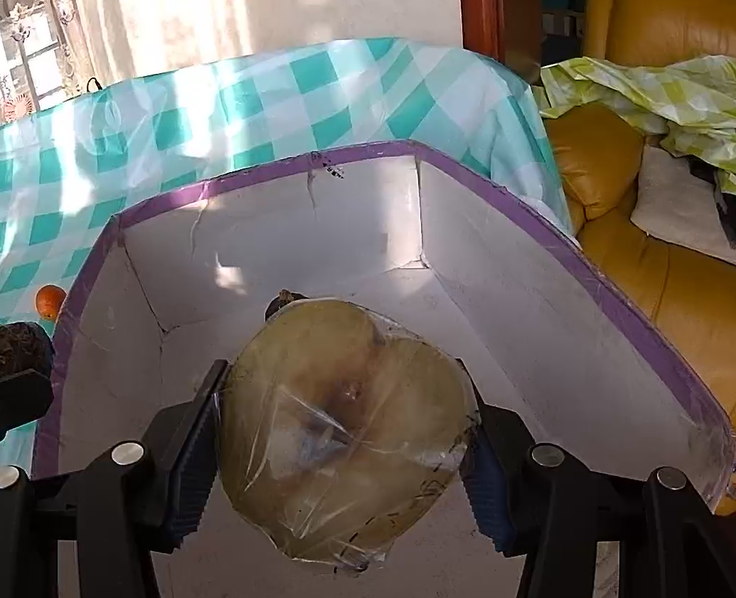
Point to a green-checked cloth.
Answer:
(712,103)

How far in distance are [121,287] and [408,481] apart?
0.260m

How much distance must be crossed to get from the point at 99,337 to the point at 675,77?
3.628 ft

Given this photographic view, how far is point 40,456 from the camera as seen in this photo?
13.1 cm

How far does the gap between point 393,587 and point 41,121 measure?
0.750m

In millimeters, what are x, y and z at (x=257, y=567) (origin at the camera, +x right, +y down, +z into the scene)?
(-57, 147, 201)

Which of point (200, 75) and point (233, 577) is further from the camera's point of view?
point (200, 75)

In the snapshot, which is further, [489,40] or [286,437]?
[489,40]

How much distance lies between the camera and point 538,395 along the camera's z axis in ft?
0.831

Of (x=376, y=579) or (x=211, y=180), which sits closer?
(x=376, y=579)

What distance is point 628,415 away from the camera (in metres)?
0.173

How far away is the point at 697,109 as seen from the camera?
2.230 feet

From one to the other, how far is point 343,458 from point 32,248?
2.063ft

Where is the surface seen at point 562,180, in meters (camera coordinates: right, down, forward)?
(0.369, -0.214, 0.746)

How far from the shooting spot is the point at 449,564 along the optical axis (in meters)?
0.197

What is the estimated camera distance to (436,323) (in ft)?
1.083

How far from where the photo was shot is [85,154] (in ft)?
1.783

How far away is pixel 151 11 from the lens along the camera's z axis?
0.843m

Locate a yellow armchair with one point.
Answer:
[727, 330]
